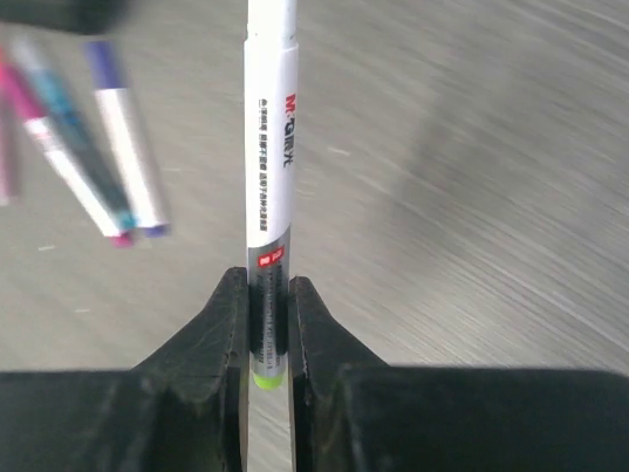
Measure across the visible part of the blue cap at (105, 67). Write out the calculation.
Physical size ≈ 2.9 cm
Edge pixels: (97, 41), (111, 87)
Apparent size = √((111 − 97)² + (87 − 41)²) = 48 px
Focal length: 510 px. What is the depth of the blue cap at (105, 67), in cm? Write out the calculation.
Distance = focal length × physical size / apparent size = 510 × 2.9 / 48 = 30.8 cm
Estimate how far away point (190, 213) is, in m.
0.307
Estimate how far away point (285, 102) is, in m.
0.094
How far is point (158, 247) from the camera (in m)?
0.317
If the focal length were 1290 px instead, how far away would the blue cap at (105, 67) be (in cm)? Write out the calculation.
Distance = focal length × physical size / apparent size = 1290 × 2.9 / 48 = 77.9 cm
